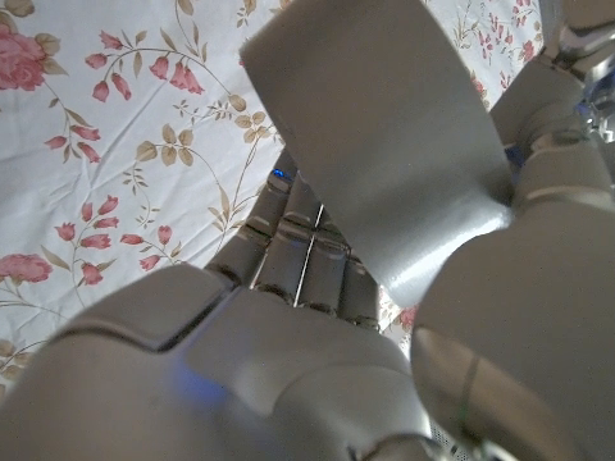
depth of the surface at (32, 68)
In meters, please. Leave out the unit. 0.335
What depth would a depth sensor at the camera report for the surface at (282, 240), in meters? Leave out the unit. 0.112
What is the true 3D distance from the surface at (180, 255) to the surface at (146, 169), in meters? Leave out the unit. 0.111
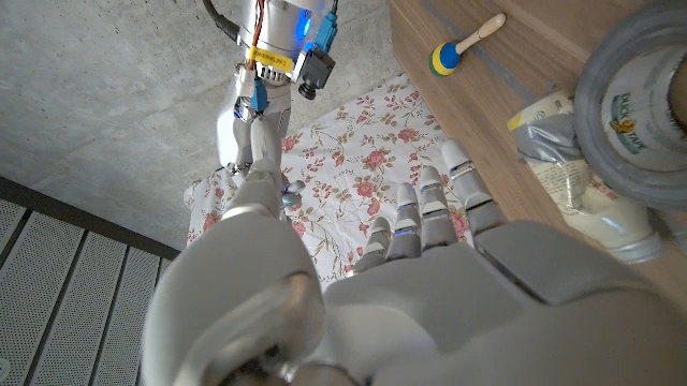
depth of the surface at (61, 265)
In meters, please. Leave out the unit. 0.980
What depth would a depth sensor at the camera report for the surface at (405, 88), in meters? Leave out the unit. 0.846
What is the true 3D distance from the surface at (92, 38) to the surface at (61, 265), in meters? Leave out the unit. 0.862
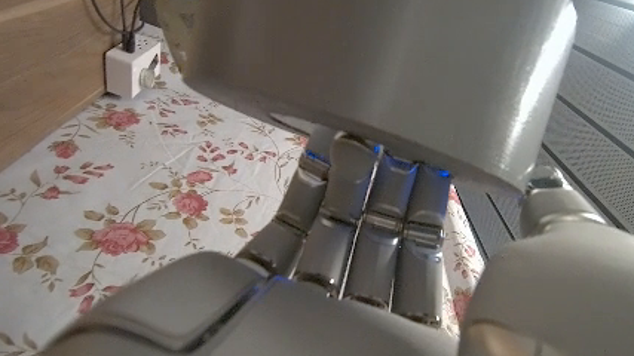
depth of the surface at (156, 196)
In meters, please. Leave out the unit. 0.581
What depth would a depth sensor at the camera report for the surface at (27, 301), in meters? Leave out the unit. 0.410
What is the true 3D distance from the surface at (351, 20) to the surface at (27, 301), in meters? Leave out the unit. 0.484
